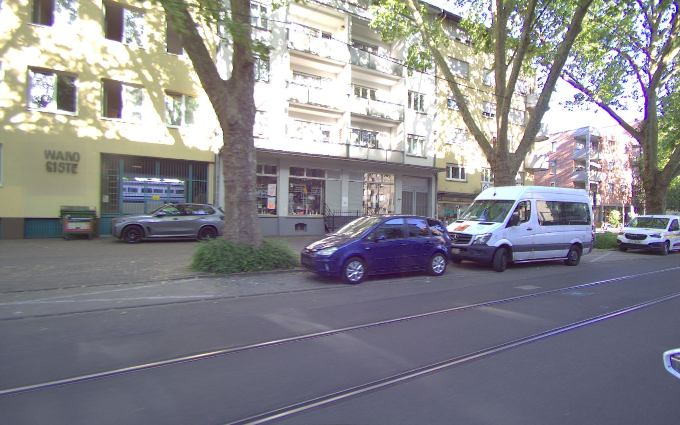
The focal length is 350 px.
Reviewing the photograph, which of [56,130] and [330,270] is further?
[56,130]

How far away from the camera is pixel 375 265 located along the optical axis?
331 inches

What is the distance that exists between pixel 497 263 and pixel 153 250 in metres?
11.1

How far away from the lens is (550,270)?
402 inches

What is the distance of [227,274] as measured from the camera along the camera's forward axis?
8566 mm

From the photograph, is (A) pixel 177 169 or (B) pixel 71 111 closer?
(B) pixel 71 111

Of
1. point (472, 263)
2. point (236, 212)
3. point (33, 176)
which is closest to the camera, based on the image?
point (236, 212)

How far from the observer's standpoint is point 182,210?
15.7 meters

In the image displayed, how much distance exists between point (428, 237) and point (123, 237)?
1256 centimetres

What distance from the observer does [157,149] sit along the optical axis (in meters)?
17.7

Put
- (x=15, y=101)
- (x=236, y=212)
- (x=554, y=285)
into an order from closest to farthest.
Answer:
1. (x=554, y=285)
2. (x=236, y=212)
3. (x=15, y=101)

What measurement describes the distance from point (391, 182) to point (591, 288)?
18122mm

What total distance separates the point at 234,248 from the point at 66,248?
24.5ft

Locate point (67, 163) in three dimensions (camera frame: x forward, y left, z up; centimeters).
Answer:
(1630, 1289, 234)

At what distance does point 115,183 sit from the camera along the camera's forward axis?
682 inches

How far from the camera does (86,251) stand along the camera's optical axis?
11.5 m

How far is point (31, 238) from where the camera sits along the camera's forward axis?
14.6 m

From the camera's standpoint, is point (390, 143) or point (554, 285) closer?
point (554, 285)

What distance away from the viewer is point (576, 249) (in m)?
12.2

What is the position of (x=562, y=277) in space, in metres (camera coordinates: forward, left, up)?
(8.76, -5.52, -1.51)

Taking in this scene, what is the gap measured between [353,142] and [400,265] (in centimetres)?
1756

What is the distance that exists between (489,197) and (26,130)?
19.3m

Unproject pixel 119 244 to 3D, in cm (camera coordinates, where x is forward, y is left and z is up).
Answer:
(1340, 859, -108)
